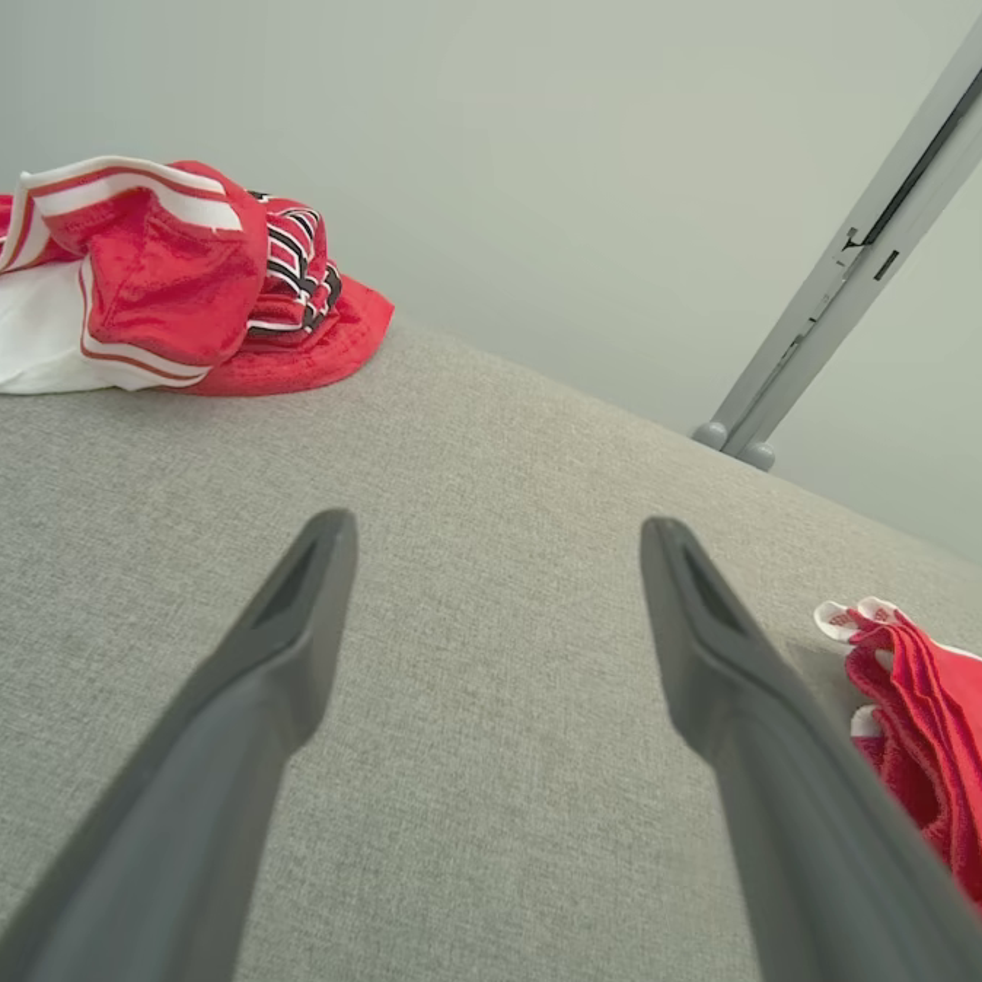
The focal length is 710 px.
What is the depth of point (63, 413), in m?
0.298
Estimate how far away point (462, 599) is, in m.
0.293
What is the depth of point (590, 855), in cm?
23.3
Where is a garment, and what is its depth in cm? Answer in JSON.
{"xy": [214, 308], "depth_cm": 28.7}
